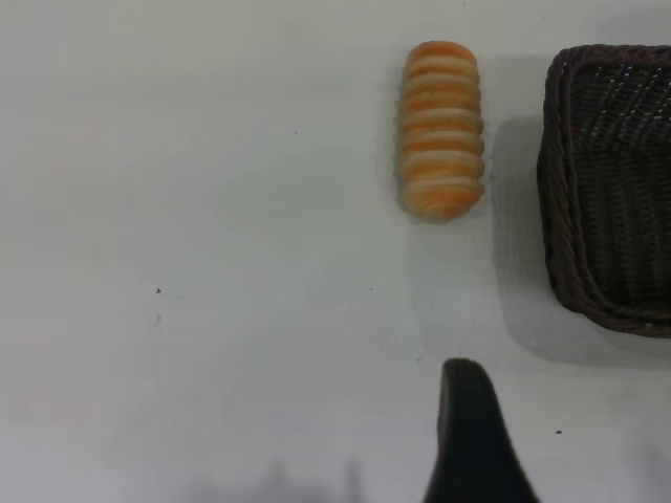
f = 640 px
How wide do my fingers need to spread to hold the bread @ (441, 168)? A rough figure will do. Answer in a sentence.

I'd say 6cm.

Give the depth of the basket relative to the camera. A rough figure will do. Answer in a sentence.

The depth is 51cm.

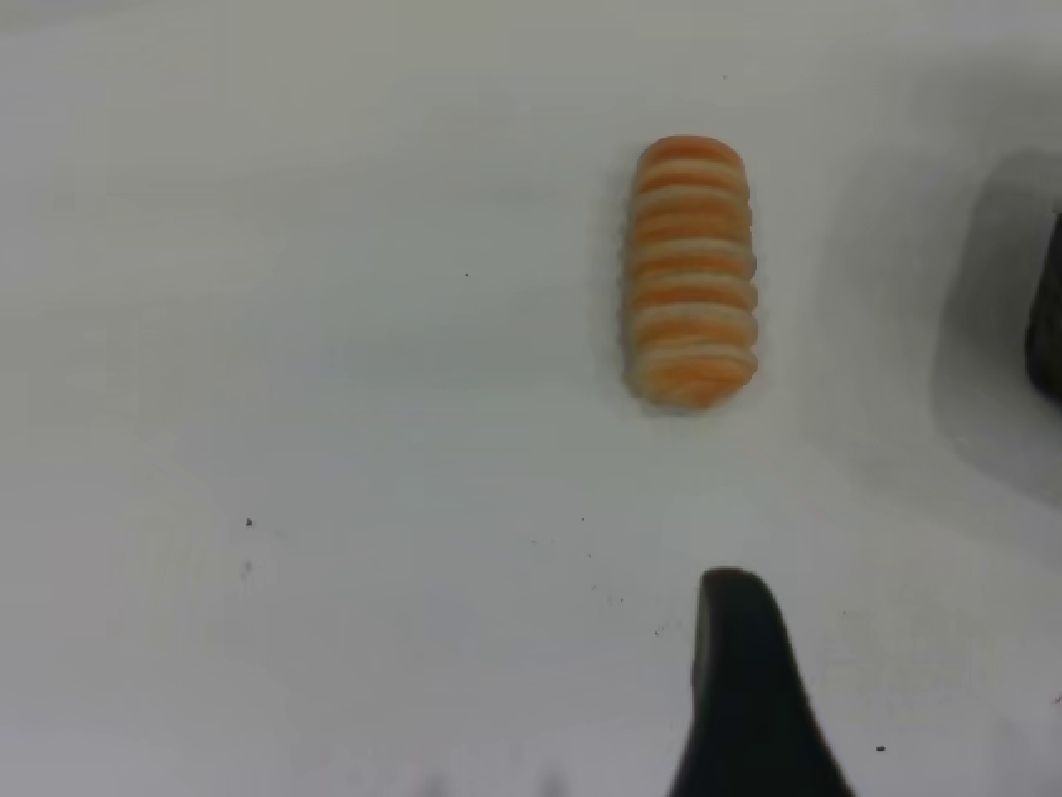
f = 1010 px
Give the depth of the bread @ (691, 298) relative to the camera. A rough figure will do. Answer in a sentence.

The depth is 48cm.

